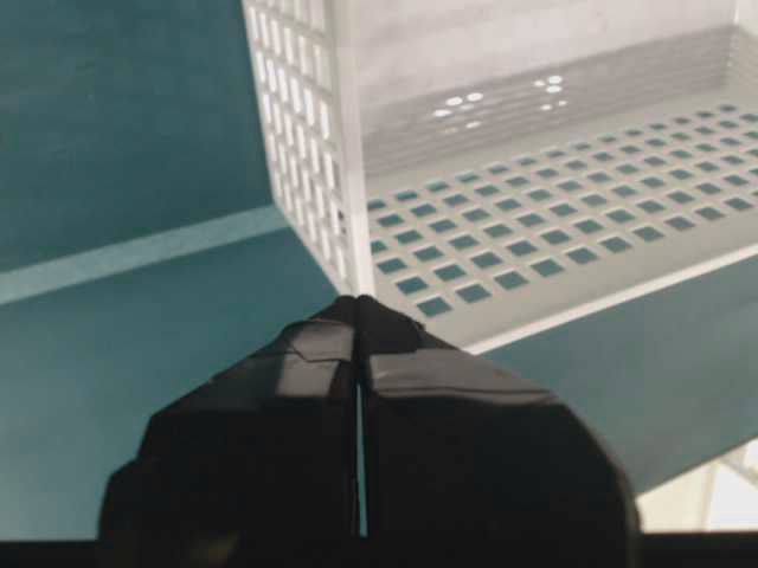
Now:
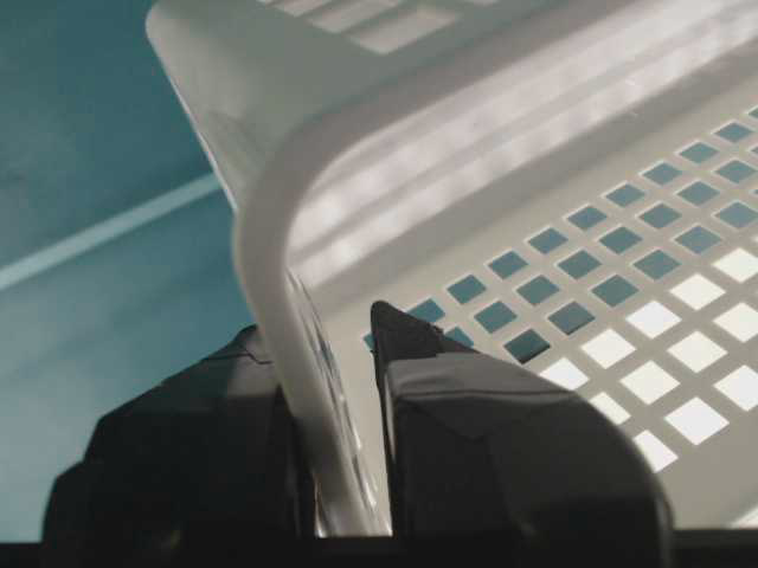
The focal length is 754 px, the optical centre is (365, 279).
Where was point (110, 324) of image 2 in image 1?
[135, 379]
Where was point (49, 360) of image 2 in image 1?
[15, 424]
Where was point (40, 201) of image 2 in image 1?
[75, 150]
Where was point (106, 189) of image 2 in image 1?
[194, 154]
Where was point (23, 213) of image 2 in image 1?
[37, 164]
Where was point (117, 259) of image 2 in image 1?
[179, 276]
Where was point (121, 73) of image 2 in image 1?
out of view
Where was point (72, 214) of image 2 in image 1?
[126, 185]
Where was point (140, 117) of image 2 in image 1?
hidden
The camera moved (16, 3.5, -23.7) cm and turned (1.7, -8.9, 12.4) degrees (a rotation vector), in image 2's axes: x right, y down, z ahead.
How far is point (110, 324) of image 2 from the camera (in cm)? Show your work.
In image 1: (135, 379)
Lens distortion: small
Without the rotation = (135, 379) rotated by (-1.7, 8.9, -12.4) degrees = (285, 432)
Shift in x = 285 - 110 = 175 px
Pixels from centre = 285 - 365 = -80 px
Depth = (focal length * move right - pixels from centre * move ahead) / shift = (754 * 16 - (-80) * (-23.7)) / 175 = (12064 - 1896) / 175 = 10168 / 175 = 58.1 cm
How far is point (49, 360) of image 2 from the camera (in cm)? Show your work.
In image 1: (15, 424)
Lens distortion: small
Without the rotation = (15, 424) rotated by (-1.7, 8.9, -12.4) degrees = (185, 495)
Shift in x = 185 - 49 = 136 px
Pixels from centre = 185 - 365 = -180 px
Depth = (focal length * move right - pixels from centre * move ahead) / shift = (754 * 16 - (-180) * (-23.7)) / 136 = (12064 - 4266) / 136 = 7798 / 136 = 57.3 cm
